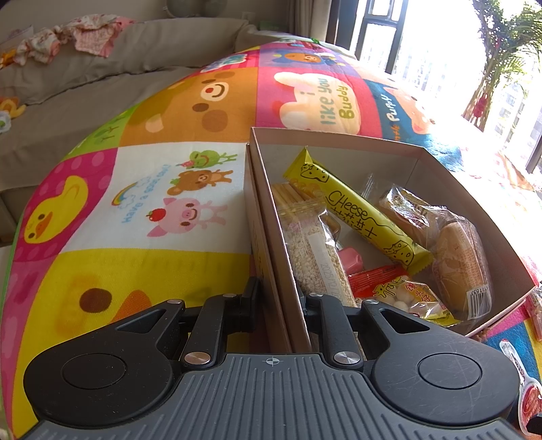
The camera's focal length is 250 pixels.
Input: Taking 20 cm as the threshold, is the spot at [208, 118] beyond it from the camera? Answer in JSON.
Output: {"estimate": true}
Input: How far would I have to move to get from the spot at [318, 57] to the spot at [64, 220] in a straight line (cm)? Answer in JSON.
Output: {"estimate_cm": 57.8}
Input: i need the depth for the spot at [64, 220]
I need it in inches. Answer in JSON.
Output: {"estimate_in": 9.7}
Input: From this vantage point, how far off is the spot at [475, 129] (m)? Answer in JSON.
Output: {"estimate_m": 0.451}
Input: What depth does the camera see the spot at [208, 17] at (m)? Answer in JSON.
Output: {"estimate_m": 0.926}
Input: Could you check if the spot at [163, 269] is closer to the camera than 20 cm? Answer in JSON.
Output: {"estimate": true}
